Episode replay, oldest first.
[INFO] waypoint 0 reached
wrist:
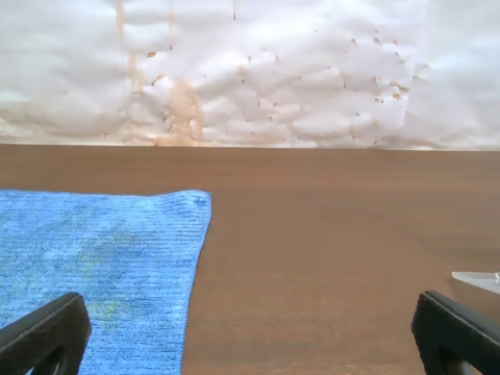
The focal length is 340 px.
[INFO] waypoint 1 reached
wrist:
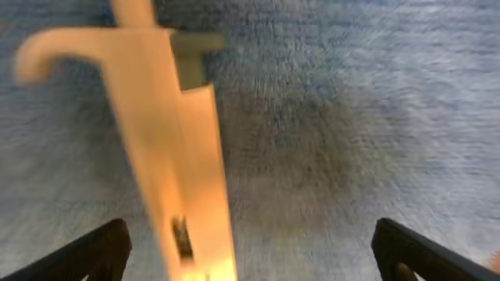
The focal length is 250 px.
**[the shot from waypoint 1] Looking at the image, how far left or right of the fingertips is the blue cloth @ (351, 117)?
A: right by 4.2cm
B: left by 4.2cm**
A: right by 4.2cm

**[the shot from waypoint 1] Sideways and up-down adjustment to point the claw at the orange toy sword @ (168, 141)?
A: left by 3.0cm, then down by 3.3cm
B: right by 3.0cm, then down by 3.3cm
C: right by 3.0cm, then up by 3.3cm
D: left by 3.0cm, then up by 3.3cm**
D: left by 3.0cm, then up by 3.3cm

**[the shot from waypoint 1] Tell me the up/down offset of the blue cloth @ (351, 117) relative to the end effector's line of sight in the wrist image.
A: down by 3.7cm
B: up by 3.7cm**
B: up by 3.7cm

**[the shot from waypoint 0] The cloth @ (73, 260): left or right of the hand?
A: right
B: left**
B: left

